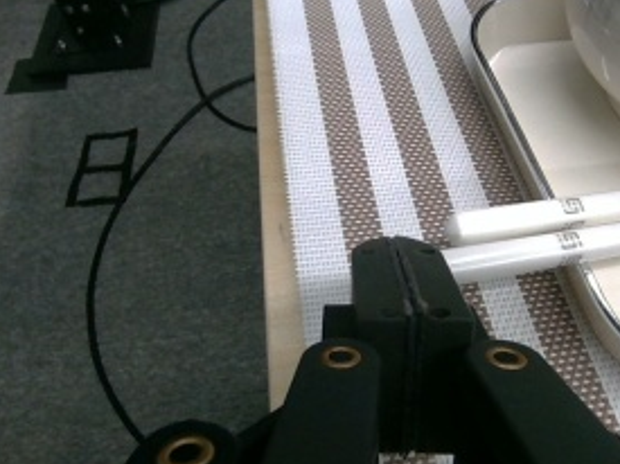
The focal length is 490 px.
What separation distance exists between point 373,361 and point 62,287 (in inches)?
38.74

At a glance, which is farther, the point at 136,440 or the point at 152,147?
the point at 152,147

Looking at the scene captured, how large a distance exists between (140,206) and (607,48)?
99.1 centimetres

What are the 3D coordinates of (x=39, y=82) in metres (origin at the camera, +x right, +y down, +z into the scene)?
(-0.666, -0.371, 1.275)

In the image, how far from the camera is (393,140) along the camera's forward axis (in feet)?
0.529

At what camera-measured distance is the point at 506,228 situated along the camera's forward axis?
0.381ft

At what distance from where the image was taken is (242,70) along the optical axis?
124.5cm

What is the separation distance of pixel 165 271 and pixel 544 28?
84.4 cm

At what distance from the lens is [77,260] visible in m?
0.962

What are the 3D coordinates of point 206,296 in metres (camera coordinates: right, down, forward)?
(-0.184, 0.116, 0.893)

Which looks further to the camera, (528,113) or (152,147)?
(152,147)

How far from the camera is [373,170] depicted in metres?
0.155

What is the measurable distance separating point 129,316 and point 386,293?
878 millimetres

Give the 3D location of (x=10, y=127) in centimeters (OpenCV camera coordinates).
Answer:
(-68.8, -24.1, 118.9)

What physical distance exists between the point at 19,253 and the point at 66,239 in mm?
90

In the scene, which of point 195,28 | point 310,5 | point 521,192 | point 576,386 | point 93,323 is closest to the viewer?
point 576,386

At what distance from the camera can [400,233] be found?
0.462ft

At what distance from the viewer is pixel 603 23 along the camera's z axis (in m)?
0.123

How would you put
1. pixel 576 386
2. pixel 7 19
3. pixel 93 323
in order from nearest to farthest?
pixel 576 386, pixel 93 323, pixel 7 19

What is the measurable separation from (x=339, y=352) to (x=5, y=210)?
116.1 cm

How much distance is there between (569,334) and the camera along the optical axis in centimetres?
12.1

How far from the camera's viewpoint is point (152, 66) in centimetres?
127.5

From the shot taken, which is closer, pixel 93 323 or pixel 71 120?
pixel 93 323
